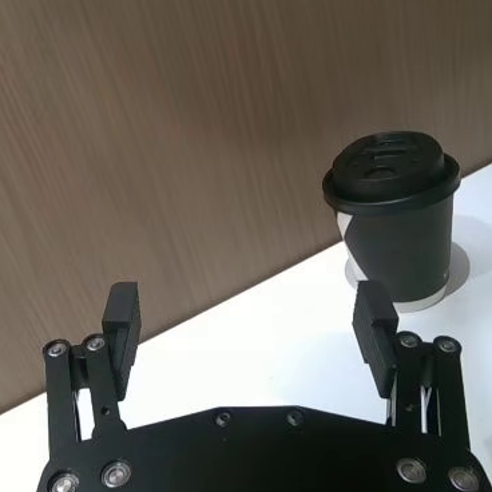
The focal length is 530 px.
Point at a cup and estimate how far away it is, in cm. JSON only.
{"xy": [392, 182], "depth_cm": 32.3}
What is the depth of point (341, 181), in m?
0.344
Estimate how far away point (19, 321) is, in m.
0.375
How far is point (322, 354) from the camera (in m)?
0.356
